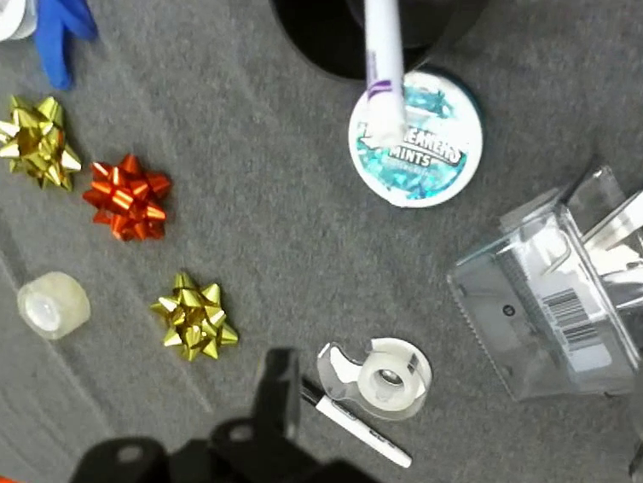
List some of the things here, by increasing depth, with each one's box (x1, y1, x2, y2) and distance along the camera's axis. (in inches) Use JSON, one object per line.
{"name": "round mint tin", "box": [349, 71, 484, 208], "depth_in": 13.9}
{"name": "clear tape roll", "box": [317, 338, 432, 421], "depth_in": 17.6}
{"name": "red gift bow", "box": [83, 154, 172, 242], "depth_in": 17.8}
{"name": "white marker", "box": [301, 380, 412, 468], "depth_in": 19.0}
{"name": "clear tape roll", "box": [17, 271, 90, 340], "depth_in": 20.0}

